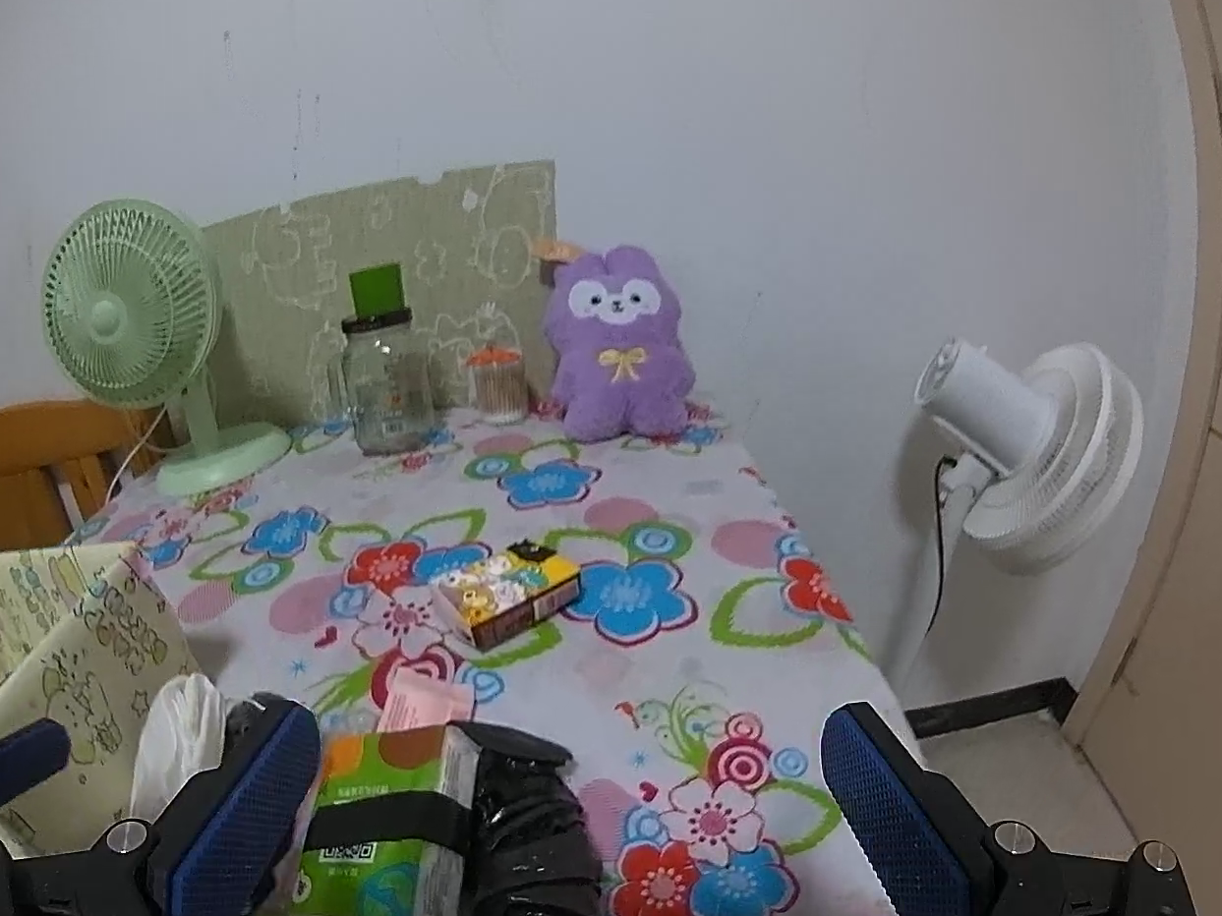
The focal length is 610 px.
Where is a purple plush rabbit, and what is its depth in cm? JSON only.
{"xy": [625, 376], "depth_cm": 54.9}
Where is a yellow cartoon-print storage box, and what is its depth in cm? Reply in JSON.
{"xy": [63, 634], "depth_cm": 18.6}
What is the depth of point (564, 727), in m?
0.265
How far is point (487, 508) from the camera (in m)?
0.466
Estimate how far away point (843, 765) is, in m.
0.099
